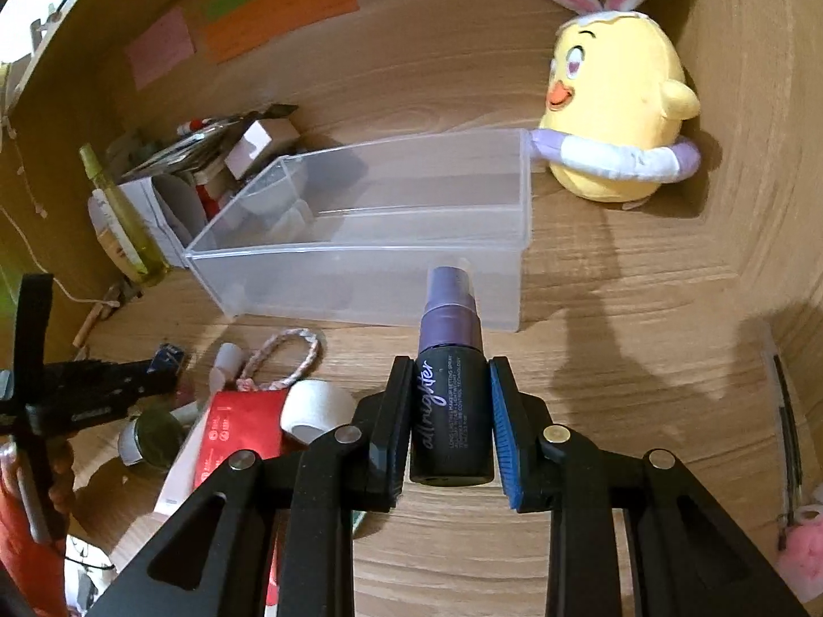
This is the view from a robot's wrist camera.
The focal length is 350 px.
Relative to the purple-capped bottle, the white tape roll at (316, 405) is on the left in the image.
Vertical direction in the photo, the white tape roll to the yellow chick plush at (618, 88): up.
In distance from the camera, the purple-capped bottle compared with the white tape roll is closer.
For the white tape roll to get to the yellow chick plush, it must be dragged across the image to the right.
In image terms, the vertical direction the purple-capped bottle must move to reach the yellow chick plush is up.
